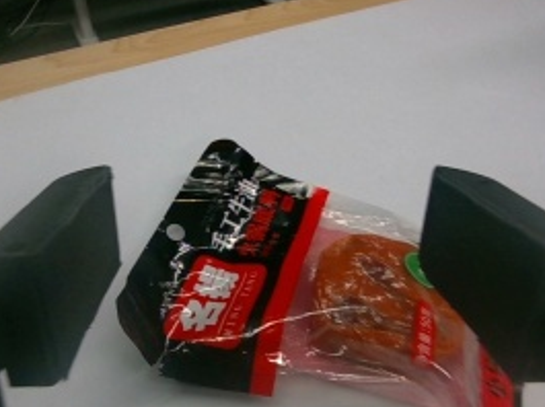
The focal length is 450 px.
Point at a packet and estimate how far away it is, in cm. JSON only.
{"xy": [276, 286], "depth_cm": 17.9}
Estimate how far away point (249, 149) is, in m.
0.255
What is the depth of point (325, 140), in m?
0.263
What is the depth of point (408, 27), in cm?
35.9
